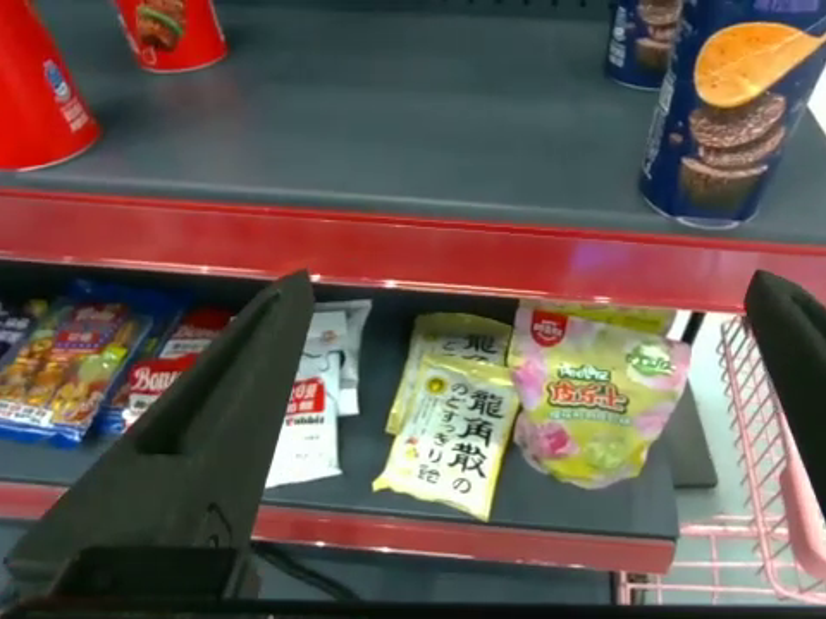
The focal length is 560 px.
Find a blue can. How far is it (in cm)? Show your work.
Pixel: (754, 45)
Edge pixels: (672, 66), (795, 124)
Size in the image = sqrt((795 - 672)**2 + (124 - 66)**2) = 136 px
Actual size ~ 6.1 cm
Depth = focal length * actual size / size in the image = 560 * 6.1 / 136 = 25.1 cm
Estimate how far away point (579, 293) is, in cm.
31.1
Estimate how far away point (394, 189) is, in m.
0.310
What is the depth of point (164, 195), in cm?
31.0
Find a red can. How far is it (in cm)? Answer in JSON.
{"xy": [169, 26], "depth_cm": 39.0}
